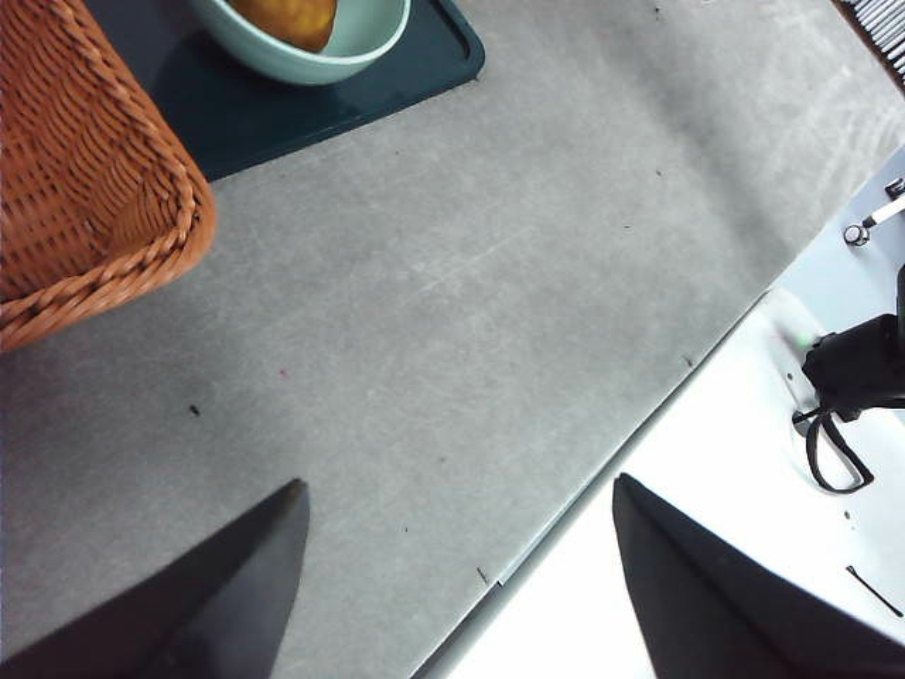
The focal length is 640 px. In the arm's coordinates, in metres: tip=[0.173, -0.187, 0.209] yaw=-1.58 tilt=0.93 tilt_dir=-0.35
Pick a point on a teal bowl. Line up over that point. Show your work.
Teal bowl: pixel (369, 27)
Going straight down, the gripper lands at: (285, 602)
Error right in the image ~ -0.002 m
Error up in the image ~ 0.300 m
Image right, in the arm's axes = (cos(yaw), sin(yaw)) = (cos(-1.58), sin(-1.58)) = (-0.009, -1.000)
Image up, in the arm's axes = (-sin(yaw), cos(yaw)) = (1.000, -0.009)
Move = error right * image right + error up * image up = -0.002 * (-0.009, -1.000) + 0.300 * (1.000, -0.009) = (0.300, -0.001) m
Target = tip + move = (0.173, -0.187) + (0.300, -0.001) = (0.473, -0.188) m
Length of the move = sqrt(0.300**2 + (-0.001)**2) = 0.300 m
Lined up already (within 0.02 m)? 0.300 >= 0.02, so no
